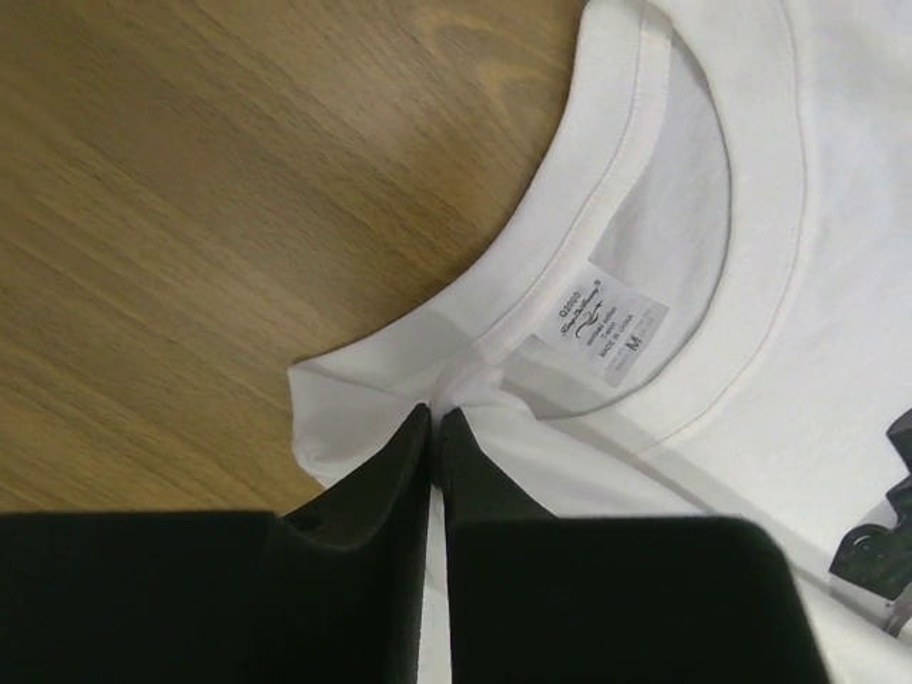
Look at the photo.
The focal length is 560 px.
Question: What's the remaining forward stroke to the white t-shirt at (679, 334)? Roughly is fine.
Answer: 0.04 meters

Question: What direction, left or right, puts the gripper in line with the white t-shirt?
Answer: Right

